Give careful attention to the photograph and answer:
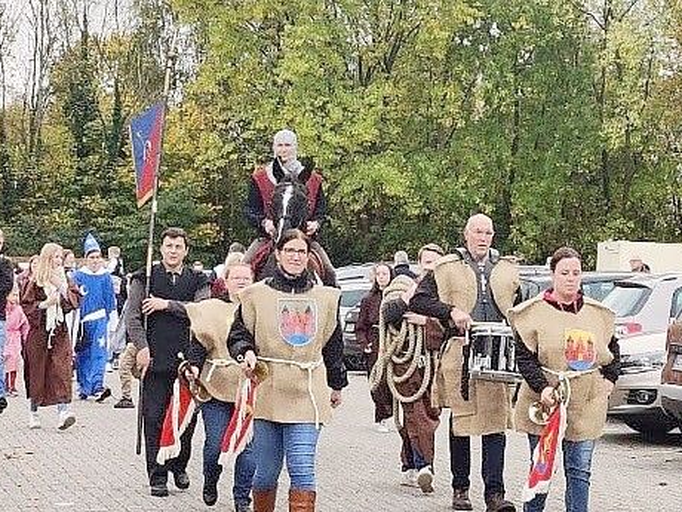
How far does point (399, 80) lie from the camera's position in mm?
45311

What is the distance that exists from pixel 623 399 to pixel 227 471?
4.63m

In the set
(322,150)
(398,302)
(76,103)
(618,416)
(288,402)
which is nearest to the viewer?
(288,402)

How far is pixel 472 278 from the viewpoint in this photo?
10.1 meters

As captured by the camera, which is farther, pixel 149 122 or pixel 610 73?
pixel 610 73

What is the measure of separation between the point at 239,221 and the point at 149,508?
4027 cm

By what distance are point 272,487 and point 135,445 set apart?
6.03 m

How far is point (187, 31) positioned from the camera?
51850 mm

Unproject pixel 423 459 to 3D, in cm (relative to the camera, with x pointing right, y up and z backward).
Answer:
(60, -149, -1118)

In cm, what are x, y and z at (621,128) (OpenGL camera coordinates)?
(834, 379, -4558)

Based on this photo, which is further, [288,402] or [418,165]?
[418,165]

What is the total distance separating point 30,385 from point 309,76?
28.3 meters

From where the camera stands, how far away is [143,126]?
1278 cm

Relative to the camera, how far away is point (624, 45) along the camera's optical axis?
4536 centimetres

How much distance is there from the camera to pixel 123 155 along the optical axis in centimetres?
5235

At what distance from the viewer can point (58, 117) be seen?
183 ft

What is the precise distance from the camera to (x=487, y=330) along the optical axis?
9652 mm

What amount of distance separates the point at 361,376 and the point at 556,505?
14470 millimetres

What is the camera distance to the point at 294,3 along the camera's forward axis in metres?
43.6

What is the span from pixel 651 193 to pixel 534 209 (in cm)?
445

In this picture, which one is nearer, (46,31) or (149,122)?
(149,122)

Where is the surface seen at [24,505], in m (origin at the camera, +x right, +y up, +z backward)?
(-2.21, -1.74, -10.61)

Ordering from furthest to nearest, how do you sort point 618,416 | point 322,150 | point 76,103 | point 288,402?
point 76,103 → point 322,150 → point 618,416 → point 288,402
